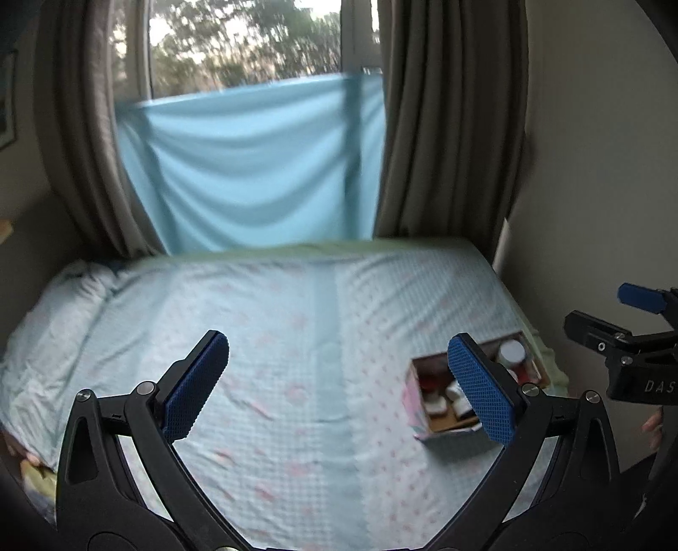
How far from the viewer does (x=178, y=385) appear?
0.228 ft

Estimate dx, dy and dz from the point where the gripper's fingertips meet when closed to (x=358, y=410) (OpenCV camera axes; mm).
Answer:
(41, 302, 385)

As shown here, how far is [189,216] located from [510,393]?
132.9cm

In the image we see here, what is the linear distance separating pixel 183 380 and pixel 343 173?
1.085 metres

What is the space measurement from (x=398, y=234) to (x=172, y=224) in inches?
42.94

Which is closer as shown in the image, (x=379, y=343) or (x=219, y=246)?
(x=379, y=343)

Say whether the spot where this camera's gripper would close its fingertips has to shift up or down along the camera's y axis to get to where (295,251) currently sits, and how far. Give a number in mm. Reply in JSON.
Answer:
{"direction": "up", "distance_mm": 64}

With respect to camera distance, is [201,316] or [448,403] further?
[201,316]

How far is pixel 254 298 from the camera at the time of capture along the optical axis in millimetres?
782

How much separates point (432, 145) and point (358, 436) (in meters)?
0.896

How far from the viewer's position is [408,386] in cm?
52.0

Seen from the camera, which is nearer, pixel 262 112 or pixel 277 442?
pixel 277 442

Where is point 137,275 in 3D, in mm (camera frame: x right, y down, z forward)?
(-835, 63, 839)

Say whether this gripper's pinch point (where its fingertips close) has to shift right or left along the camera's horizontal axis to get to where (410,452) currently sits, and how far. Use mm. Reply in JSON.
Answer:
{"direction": "right", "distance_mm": 148}

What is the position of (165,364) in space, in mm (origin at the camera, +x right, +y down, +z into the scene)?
(-490, 295, 574)

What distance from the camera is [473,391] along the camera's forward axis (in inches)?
3.30

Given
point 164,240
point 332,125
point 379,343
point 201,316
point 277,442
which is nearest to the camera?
point 277,442

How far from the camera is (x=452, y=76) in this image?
0.656 meters

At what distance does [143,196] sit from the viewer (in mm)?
981

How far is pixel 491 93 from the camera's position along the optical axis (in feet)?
2.280

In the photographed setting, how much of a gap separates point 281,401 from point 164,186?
1068mm

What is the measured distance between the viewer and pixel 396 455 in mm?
423

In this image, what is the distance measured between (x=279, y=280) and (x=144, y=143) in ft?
2.964

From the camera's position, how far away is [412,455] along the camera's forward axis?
0.417 metres

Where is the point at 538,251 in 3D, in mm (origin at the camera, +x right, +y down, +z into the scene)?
(744, -33, 776)

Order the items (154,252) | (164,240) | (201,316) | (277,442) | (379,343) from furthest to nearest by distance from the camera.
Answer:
(164,240) → (154,252) → (201,316) → (379,343) → (277,442)

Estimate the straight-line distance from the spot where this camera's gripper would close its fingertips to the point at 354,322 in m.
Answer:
0.598
